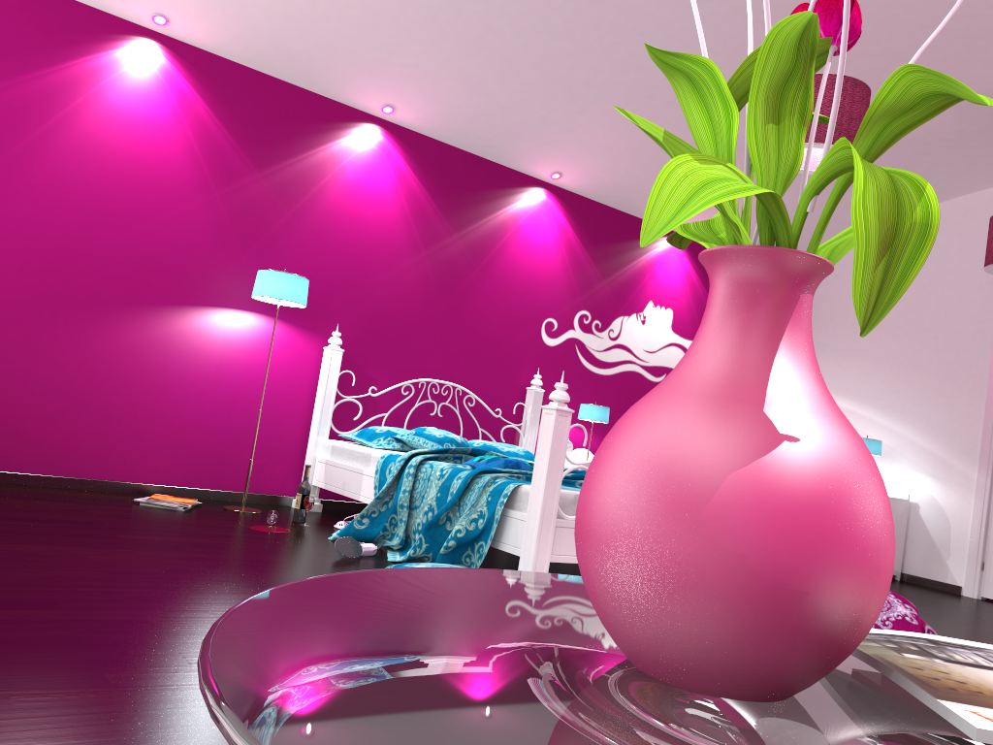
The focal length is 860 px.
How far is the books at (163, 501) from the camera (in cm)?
449.2
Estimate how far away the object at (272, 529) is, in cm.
421.0
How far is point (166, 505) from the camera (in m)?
4.505
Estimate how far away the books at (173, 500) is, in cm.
450.2
